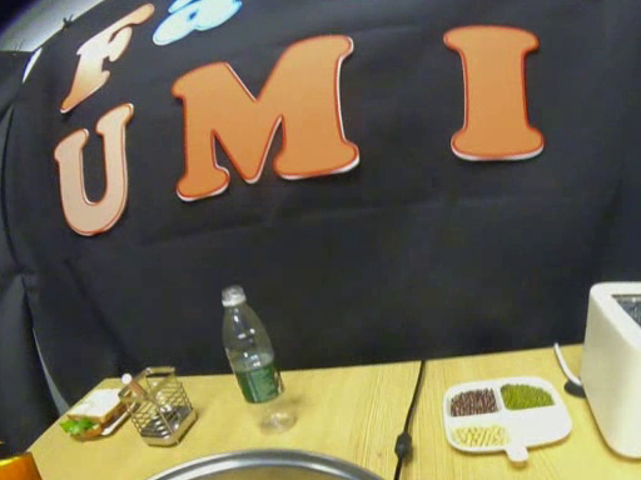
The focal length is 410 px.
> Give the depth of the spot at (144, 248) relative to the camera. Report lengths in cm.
Approximately 82.8 cm.
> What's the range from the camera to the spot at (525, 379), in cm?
Approximately 46.5 cm.
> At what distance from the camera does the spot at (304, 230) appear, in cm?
Approximately 74.1 cm.
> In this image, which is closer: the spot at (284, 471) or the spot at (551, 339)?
The spot at (284, 471).
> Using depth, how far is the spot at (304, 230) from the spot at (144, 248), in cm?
Approximately 37.5 cm.
